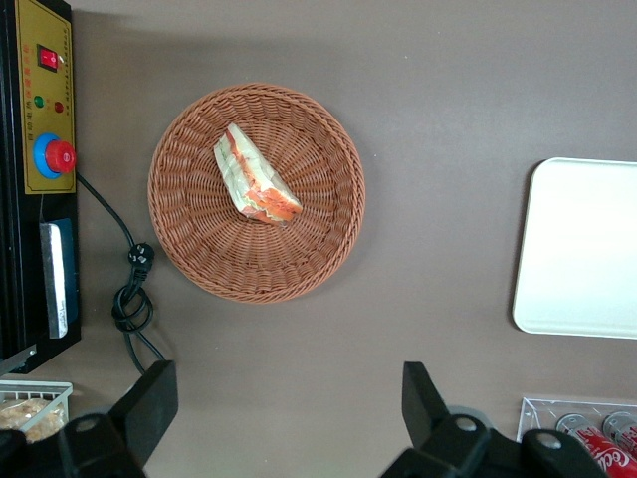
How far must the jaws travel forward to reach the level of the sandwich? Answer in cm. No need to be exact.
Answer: I'd say 29 cm.
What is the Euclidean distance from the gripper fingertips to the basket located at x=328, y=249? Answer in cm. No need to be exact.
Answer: roughly 39 cm
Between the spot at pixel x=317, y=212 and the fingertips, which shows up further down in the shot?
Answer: In the shot, the fingertips appear further down.
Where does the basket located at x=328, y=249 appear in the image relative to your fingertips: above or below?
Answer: In the image, the basket located at x=328, y=249 is above the fingertips.
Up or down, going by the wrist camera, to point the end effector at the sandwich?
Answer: Up in the wrist-cam view.
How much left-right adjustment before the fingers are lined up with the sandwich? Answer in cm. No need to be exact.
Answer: From here, 6 cm left.
